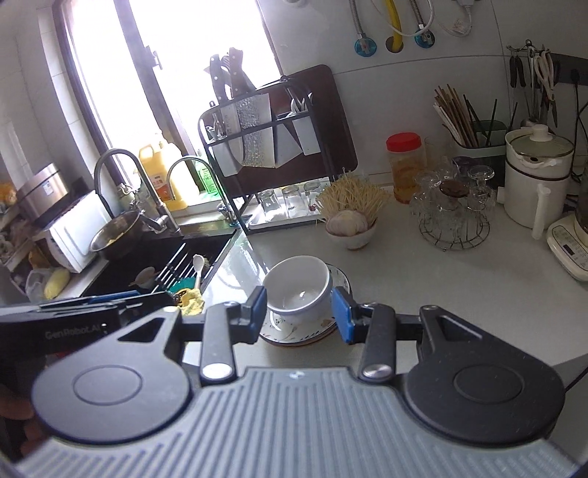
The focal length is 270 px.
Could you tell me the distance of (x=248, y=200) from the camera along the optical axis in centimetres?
81.1

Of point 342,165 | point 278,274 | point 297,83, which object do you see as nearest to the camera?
point 278,274

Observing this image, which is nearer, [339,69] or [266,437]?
[266,437]

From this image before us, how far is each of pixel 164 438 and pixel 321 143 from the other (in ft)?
2.011

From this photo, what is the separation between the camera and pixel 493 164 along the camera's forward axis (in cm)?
53.6

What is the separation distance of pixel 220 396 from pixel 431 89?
29.34 inches

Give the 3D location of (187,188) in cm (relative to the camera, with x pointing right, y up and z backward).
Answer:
(-44.7, 16.4, -103.3)

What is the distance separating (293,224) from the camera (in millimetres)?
744

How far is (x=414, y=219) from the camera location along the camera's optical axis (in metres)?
0.612

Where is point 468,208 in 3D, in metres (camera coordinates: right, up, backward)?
(0.324, 0.039, -0.450)

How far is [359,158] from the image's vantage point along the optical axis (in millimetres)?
744

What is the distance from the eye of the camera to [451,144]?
583 mm

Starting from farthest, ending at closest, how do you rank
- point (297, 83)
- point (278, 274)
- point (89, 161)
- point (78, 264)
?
point (89, 161) > point (78, 264) > point (297, 83) > point (278, 274)

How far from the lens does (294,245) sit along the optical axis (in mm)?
677

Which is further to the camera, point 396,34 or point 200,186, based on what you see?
point 200,186

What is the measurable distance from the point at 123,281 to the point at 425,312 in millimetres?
1274

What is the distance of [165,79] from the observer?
857 millimetres

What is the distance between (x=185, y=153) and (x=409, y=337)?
112.5 cm

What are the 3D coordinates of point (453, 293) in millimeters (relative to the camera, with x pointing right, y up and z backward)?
(270, -114, -412)

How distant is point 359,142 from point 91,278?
1161mm

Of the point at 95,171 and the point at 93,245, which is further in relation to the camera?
the point at 93,245

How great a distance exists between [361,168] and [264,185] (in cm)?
28.3

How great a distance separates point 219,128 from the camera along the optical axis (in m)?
0.620
